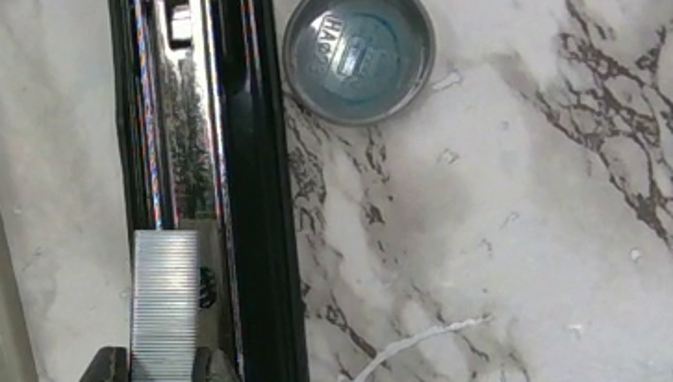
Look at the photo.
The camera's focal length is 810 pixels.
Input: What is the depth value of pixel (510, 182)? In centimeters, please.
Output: 19.7cm.
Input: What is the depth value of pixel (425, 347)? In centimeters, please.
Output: 19.9cm.
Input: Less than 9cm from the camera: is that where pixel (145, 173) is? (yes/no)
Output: No.
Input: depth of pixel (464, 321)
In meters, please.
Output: 0.199m.
